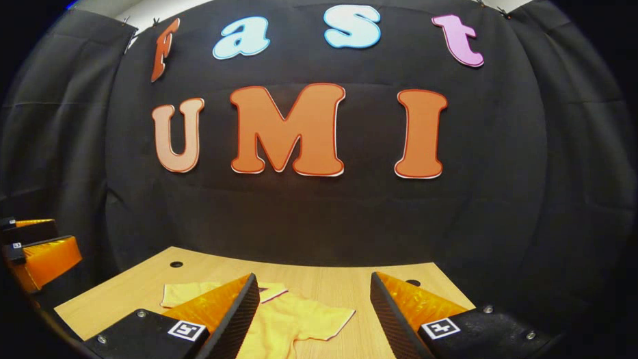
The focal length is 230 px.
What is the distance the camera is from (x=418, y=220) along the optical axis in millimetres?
638

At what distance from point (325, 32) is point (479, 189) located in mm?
776

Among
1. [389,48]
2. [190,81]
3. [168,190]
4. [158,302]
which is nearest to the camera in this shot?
[158,302]

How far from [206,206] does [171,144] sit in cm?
29.6

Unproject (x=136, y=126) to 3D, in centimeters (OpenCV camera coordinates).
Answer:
(-70.1, -23.4, 60.1)

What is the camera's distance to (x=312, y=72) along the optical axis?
583mm

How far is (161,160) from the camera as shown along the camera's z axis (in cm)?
67.0

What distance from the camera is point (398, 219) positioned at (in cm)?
64.4

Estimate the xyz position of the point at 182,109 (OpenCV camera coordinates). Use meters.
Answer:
(-0.487, -0.286, 0.636)

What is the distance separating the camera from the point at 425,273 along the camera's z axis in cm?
59.2

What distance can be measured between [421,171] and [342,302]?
1.553 ft

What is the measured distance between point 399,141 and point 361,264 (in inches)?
18.57

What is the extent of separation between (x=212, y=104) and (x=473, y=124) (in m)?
0.861

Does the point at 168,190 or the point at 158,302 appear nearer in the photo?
the point at 158,302

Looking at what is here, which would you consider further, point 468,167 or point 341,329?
point 468,167

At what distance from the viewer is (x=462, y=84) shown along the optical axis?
0.542 m

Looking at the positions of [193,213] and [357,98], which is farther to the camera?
[193,213]

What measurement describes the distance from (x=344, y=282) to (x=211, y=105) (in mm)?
770

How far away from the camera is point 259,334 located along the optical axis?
344mm

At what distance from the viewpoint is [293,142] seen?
612 mm

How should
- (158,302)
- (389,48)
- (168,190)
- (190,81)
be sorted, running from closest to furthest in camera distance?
(158,302), (389,48), (190,81), (168,190)

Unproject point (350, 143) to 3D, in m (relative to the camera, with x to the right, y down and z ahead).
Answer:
(0.089, -0.113, 0.604)

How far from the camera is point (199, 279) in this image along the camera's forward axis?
545 mm
